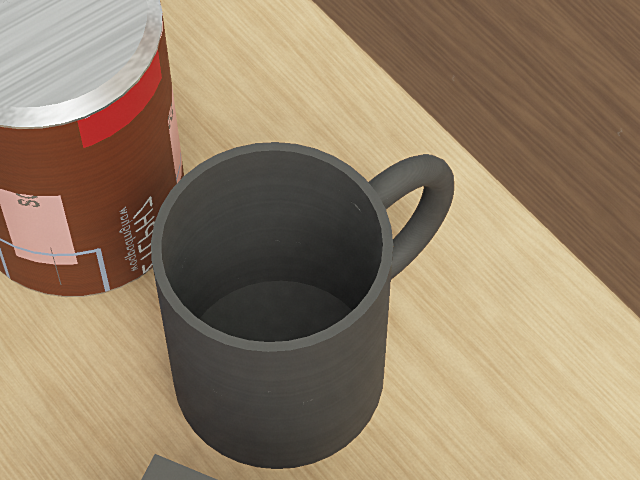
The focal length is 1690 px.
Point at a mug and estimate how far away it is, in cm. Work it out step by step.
Pixel: (285, 280)
Edges: (151, 241), (387, 327)
Apparent size = sqrt((387 - 151)**2 + (327 - 241)**2) = 251 px
Real size ~ 7.7 cm
Distance = focal length * real size / apparent size = 1690 * 7.7 / 251 = 51.8 cm
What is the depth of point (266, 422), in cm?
51.2
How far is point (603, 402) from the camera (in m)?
0.554
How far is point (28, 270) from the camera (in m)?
0.558
